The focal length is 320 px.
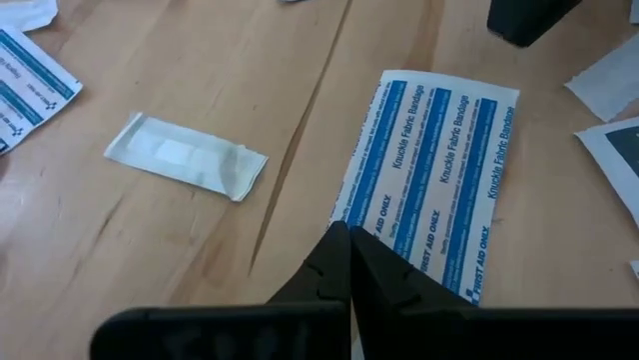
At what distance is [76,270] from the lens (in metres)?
0.109

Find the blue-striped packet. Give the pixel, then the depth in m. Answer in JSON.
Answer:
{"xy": [432, 180], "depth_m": 0.119}

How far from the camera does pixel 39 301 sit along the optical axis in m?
0.105

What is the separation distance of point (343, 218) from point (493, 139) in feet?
0.219

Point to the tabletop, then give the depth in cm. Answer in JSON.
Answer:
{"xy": [200, 249], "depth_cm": 11.1}

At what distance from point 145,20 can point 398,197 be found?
142 millimetres

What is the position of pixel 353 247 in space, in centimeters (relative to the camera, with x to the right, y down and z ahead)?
(0.9, 1.8, 8.9)

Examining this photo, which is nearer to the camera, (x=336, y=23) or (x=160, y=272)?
(x=160, y=272)

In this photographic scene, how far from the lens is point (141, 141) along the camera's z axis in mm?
127

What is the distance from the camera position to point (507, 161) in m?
0.122

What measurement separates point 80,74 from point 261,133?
87 mm

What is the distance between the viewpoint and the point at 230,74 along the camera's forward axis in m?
0.139

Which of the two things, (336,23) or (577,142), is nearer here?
(577,142)

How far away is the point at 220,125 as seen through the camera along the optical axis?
0.129 meters

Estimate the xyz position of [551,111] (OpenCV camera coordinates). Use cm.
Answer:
(9.3, -2.9, 13.0)

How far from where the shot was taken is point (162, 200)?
118 millimetres

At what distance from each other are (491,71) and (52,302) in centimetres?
18.6

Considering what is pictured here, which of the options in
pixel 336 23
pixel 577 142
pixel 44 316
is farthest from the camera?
pixel 336 23

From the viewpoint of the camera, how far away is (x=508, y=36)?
0.117m
